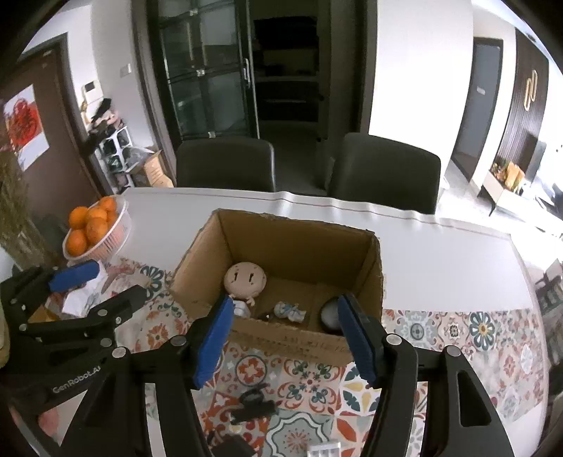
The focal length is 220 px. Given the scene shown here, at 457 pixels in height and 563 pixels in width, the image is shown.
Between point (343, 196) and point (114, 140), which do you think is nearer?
point (343, 196)

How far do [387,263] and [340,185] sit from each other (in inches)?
14.72

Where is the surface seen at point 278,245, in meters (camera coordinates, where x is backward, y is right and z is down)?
(-0.332, -0.009, 0.005)

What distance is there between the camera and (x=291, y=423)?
9.21 inches

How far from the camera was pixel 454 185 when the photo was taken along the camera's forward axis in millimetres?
1961

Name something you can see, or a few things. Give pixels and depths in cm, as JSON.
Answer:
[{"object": "dark dome", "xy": [328, 314], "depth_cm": 31.7}, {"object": "round-headed doll", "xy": [245, 279], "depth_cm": 34.9}, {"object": "box", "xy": [292, 337], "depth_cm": 20.6}]

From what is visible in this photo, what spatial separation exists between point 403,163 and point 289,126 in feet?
8.649

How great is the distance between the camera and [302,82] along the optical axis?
237.4 centimetres

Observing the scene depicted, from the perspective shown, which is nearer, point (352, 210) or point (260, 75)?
point (352, 210)

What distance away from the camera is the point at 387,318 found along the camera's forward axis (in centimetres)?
33.8

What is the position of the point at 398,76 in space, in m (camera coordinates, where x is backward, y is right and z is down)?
(-0.800, 0.623, -0.906)

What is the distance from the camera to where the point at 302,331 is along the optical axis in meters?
0.187

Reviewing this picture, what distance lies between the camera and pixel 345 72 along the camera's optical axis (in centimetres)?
102.0

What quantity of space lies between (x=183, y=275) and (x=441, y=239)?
0.568m

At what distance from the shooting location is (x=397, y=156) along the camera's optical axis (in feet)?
1.975

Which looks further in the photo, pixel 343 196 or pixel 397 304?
pixel 343 196

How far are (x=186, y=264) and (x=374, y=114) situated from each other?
1262mm

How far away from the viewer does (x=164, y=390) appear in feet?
0.153
